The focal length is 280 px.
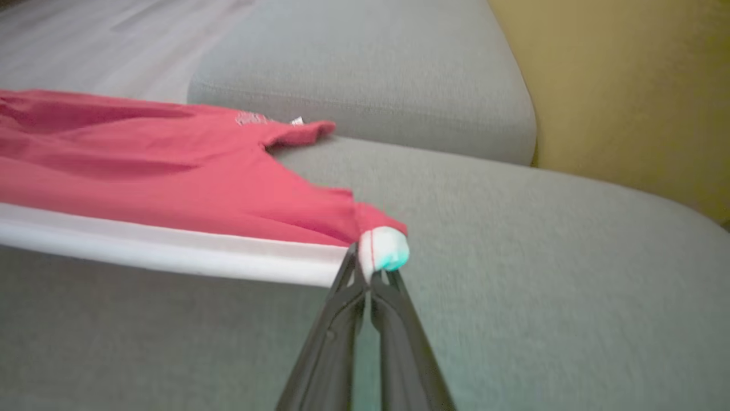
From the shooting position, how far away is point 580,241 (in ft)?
0.741

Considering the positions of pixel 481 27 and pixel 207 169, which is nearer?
pixel 207 169

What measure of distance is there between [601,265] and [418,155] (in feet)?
0.582

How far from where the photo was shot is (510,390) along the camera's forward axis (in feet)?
0.499

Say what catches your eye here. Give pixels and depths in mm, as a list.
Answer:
- garment (171, 172): 209 mm

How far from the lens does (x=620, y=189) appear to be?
299mm

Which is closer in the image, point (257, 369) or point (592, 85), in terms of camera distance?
point (257, 369)

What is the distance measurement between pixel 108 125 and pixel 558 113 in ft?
1.798

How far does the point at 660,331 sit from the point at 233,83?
0.528 m

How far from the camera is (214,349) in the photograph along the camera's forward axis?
15.1 centimetres

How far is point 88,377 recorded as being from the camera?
13.8 cm

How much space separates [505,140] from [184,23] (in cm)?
163.4

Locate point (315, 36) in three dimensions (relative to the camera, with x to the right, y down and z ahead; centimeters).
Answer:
(-8.1, -30.8, 44.3)

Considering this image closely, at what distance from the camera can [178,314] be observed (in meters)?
0.160

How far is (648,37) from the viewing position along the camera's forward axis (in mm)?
283

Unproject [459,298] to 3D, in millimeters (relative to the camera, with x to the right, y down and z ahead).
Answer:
(60, 45, 182)

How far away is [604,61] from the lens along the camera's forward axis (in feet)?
1.105

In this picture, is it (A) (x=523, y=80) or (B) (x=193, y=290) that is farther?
(A) (x=523, y=80)
